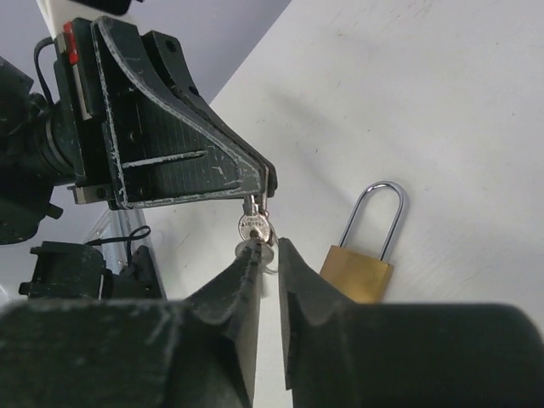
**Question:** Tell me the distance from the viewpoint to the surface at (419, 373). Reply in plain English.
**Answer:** Its depth is about 30 mm.

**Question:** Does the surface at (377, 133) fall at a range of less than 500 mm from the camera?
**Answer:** yes

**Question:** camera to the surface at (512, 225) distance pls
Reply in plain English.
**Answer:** 224 mm from the camera.

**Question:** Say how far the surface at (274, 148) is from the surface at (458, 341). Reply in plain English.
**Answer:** 397 mm

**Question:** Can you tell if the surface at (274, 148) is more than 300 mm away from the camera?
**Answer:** yes

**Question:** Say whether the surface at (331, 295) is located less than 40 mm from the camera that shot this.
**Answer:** no

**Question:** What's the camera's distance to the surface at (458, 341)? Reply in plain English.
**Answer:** 32 mm or so.

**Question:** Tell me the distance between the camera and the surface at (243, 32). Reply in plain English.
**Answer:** 610 mm.

